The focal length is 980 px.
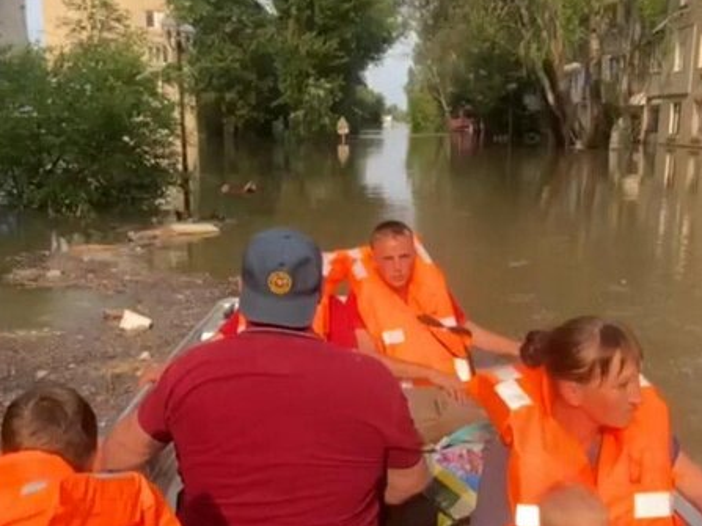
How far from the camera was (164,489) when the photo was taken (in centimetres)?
326

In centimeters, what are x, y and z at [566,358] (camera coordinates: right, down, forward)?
(50, 23, 228)

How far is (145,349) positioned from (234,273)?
4.04 m

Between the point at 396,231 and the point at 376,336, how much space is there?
1.70 feet

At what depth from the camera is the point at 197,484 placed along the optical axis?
230 centimetres

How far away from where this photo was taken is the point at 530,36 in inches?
1208

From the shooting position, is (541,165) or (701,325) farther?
(541,165)

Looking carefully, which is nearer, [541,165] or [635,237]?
[635,237]

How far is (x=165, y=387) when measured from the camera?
2.32 meters

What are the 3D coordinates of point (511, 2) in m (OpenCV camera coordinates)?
(4.88, -7.89, 30.65)

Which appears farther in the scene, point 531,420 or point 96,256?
point 96,256

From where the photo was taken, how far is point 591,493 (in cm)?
217

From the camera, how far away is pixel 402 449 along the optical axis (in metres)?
2.33

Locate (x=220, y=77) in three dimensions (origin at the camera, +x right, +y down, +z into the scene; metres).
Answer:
(-4.70, -6.61, 36.05)

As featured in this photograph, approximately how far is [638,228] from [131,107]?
28.7 feet

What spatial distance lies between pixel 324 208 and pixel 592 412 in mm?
17915

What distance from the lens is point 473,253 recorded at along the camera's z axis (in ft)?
45.8

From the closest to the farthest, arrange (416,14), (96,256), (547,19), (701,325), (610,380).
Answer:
(610,380)
(701,325)
(96,256)
(547,19)
(416,14)

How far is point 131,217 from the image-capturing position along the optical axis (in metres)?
17.4

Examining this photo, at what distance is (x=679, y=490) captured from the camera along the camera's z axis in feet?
8.55

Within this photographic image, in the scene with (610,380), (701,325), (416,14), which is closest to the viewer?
(610,380)

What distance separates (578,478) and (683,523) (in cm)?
74

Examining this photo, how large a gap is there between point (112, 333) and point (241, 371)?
278 inches
